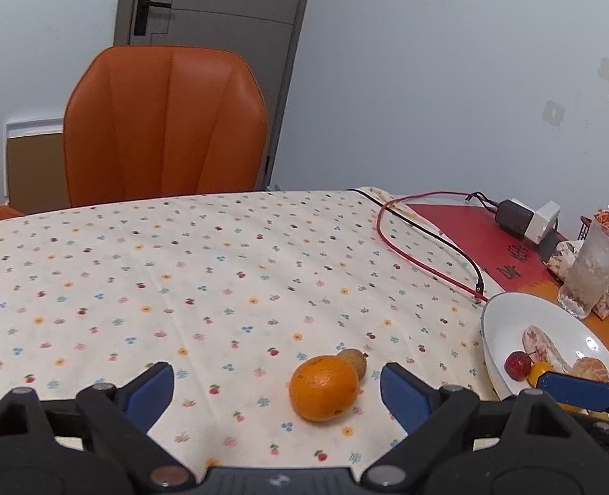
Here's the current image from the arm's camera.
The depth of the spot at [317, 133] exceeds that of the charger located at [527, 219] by 42.9 inches.
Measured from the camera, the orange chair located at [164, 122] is 32.8 inches away.
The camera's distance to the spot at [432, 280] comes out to 15.7 inches.
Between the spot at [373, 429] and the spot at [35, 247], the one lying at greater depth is the spot at [35, 247].
